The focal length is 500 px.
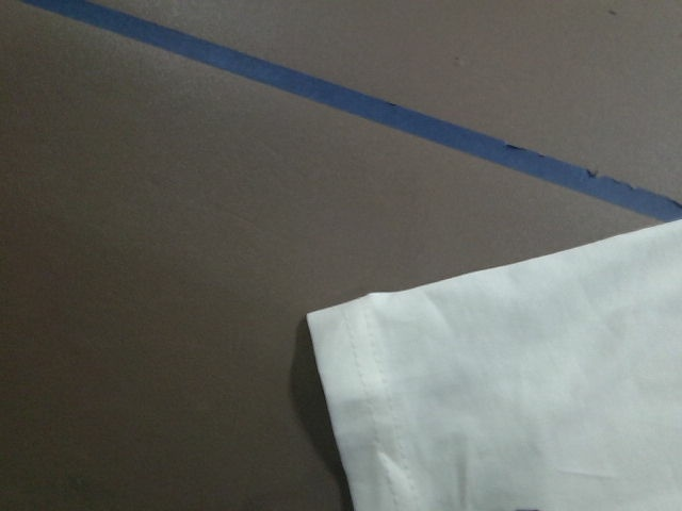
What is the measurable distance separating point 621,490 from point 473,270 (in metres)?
0.078

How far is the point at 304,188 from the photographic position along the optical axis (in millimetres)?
176

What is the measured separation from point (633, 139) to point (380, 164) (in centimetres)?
9.4

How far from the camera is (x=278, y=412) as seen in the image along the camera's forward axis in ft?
0.502

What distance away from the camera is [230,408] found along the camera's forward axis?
0.503ft

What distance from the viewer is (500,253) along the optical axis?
0.168 metres

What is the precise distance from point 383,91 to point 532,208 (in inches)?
2.76

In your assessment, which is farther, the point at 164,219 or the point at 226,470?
the point at 164,219

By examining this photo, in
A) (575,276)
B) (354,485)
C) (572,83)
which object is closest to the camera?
(354,485)

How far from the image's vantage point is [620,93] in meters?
0.188

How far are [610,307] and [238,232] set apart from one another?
0.126 meters

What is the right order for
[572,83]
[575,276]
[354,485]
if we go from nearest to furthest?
[354,485] < [575,276] < [572,83]

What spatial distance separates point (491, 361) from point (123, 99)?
0.162 meters

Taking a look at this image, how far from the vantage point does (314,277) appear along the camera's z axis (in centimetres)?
16.6

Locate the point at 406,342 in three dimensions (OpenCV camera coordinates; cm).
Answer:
(2.1, 2.7, 15.8)

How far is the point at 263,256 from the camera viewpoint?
0.552ft

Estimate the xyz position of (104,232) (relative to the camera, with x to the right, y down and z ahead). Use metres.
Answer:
(-0.081, -0.009, 0.171)

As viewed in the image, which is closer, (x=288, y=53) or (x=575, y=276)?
(x=575, y=276)

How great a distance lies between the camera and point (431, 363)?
15.6 centimetres

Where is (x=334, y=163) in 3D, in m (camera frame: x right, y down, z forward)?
(-0.003, -0.034, 0.179)

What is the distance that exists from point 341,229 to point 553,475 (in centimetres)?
10.0

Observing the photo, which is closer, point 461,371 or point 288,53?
point 461,371

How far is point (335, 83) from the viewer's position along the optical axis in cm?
18.9
